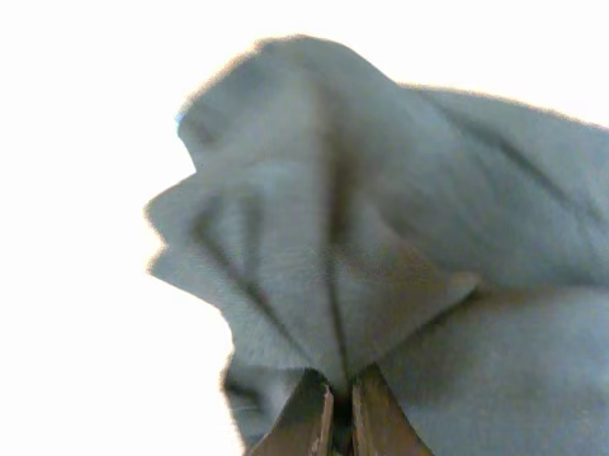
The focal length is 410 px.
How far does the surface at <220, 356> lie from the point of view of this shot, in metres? 0.312 metres
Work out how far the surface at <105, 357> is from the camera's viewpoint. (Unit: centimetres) 32.9 centimetres
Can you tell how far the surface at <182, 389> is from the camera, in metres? 0.317 metres
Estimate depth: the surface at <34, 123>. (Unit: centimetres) 34.6 centimetres
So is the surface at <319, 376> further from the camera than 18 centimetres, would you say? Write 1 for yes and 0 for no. 0
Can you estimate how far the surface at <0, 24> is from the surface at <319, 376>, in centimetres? 41.6 centimetres
